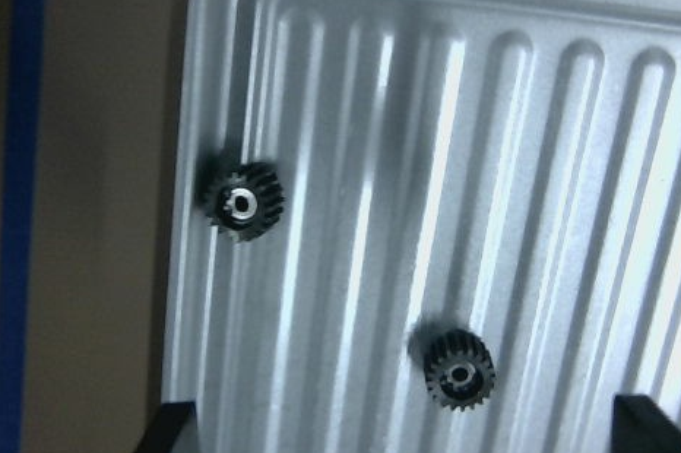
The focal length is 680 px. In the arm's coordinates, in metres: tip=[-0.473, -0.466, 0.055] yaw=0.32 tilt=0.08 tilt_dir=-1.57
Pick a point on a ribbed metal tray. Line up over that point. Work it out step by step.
Ribbed metal tray: pixel (538, 139)
Spot straight below the gripper: (392, 318)
Error right in the image: about 0.043 m
Error up in the image: about 0.057 m
Image right, in the arm's axes = (cos(yaw), sin(yaw)) = (cos(0.32), sin(0.32)) = (0.949, 0.315)
Image up, in the arm's axes = (-sin(yaw), cos(yaw)) = (-0.315, 0.949)
Move = error right * image right + error up * image up = 0.043 * (0.949, 0.315) + 0.057 * (-0.315, 0.949) = (0.023, 0.068) m
Target = tip + move = (-0.473, -0.466) + (0.023, 0.068) = (-0.450, -0.398) m
Length of the move = sqrt(0.023^2 + 0.068^2) = 0.072 m
Lined up before moving (within 0.02 m)? 0.072 >= 0.02, so no
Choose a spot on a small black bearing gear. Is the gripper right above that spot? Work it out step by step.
Small black bearing gear: pixel (459, 367)
Spot straight below the gripper: (392, 318)
Error right in the image: about 0.021 m
Error up in the image: about -0.014 m
Image right, in the arm's axes = (cos(yaw), sin(yaw)) = (cos(0.32), sin(0.32)) = (0.949, 0.315)
Image up, in the arm's axes = (-sin(yaw), cos(yaw)) = (-0.315, 0.949)
Move = error right * image right + error up * image up = 0.021 * (0.949, 0.315) + (-0.014) * (-0.315, 0.949) = (0.024, -0.007) m
Target = tip + move = (-0.473, -0.466) + (0.024, -0.007) = (-0.449, -0.473) m
Length of the move = sqrt(0.024^2 + (-0.007)^2) = 0.025 m
Lined up (within 0.02 m)? 0.025 >= 0.02, so no
